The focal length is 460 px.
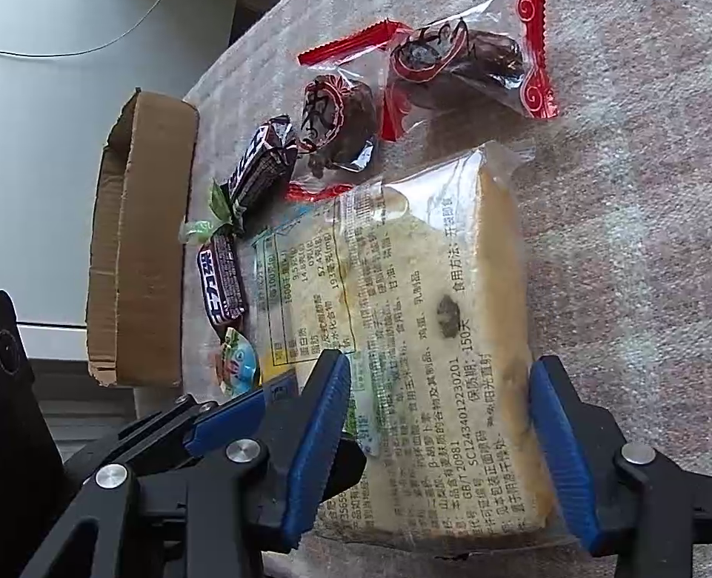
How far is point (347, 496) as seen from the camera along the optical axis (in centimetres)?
13.2

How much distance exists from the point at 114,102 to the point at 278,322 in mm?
512

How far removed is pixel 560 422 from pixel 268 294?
206mm

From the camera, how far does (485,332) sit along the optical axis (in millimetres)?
106

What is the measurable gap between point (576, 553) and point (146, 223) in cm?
36.3

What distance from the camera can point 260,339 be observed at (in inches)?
10.66

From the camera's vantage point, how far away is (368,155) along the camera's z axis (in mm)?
202

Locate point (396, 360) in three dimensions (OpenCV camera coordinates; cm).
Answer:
(1.0, 1.9, 12.1)

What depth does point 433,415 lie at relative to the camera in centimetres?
11.1

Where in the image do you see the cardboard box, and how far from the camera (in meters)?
(142,241), 0.347 meters

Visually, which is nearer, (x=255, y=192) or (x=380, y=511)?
(x=380, y=511)

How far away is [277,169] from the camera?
251mm

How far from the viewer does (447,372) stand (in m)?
0.110

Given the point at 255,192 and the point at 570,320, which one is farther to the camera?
the point at 255,192

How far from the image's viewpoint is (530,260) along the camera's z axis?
14.6 cm

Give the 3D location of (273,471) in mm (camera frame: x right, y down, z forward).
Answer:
(-16, 33, 78)

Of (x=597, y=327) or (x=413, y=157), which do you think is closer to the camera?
(x=597, y=327)

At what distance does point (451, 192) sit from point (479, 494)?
79mm
